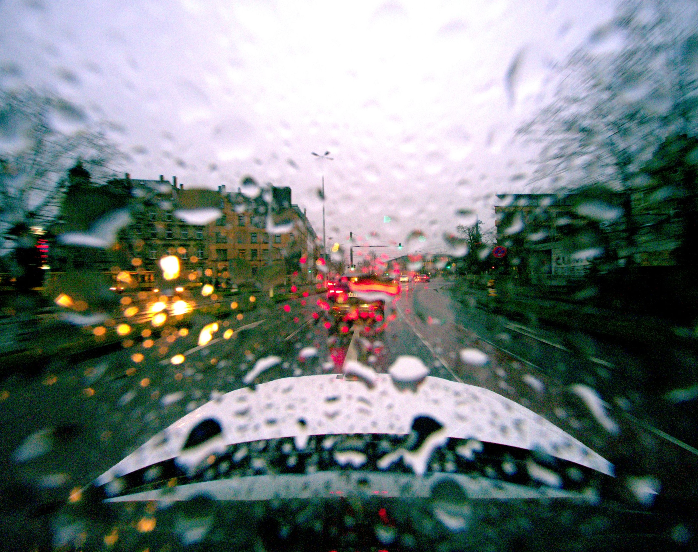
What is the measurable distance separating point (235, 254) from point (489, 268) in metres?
49.4

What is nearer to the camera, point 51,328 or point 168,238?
point 51,328

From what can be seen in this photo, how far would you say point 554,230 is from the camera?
14143 mm

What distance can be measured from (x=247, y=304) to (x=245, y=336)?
6.02 metres

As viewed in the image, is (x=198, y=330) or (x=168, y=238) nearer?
(x=198, y=330)

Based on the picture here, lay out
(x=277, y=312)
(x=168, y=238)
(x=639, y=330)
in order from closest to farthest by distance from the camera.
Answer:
(x=639, y=330), (x=277, y=312), (x=168, y=238)

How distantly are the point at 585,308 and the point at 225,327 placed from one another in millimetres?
13577

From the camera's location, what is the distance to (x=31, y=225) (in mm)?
18174

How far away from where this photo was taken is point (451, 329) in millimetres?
7267

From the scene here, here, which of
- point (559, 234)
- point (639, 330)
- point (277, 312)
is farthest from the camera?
point (559, 234)

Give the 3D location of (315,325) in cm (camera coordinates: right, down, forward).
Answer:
(-111, 148, 760)

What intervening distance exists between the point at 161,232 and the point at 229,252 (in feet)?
41.3

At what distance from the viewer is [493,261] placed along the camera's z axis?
13.4 meters

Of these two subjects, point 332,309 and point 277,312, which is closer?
point 332,309

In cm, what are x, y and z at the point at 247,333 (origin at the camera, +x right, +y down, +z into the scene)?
(-287, 157, 704)

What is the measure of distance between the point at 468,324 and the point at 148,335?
884 cm

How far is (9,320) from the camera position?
50.6 ft

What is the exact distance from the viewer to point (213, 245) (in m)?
51.1

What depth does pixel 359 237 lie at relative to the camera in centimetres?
763

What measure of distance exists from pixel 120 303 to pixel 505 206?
89.4 feet

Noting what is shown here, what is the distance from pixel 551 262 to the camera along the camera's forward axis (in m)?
34.1

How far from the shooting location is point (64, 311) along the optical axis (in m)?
16.3

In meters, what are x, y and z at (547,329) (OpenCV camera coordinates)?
(5.37, 1.51, 7.25)
